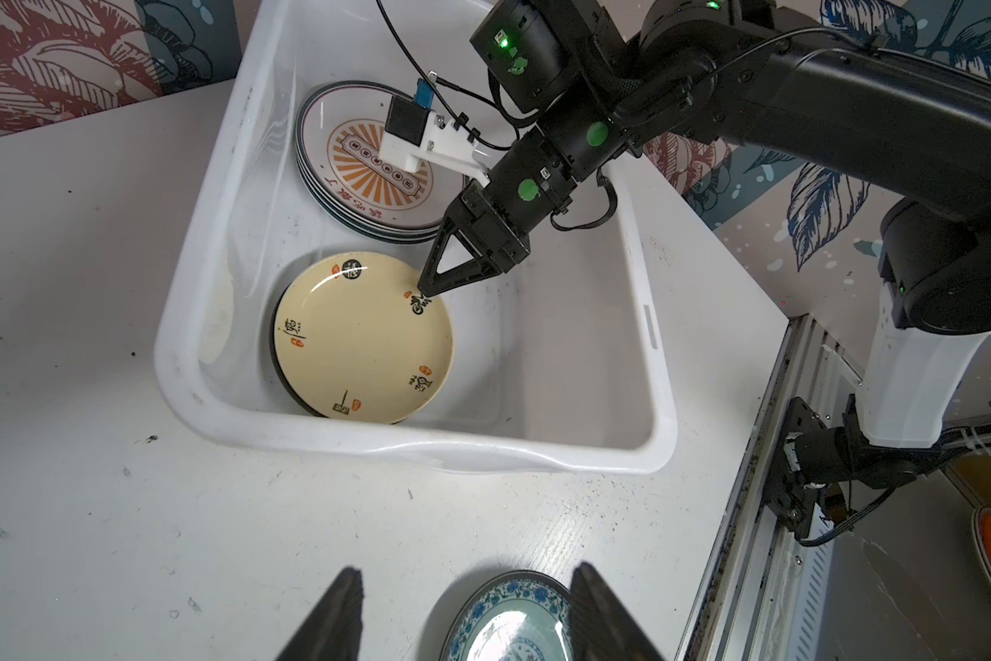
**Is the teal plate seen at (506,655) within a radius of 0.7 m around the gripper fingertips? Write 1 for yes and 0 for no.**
1

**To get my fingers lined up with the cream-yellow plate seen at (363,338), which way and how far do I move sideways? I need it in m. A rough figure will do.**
Left 0.09 m

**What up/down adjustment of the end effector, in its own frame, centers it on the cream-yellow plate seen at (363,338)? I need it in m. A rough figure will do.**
Down 0.07 m

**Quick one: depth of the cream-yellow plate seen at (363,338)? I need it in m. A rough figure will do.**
0.37 m

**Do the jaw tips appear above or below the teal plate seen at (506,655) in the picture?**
Above

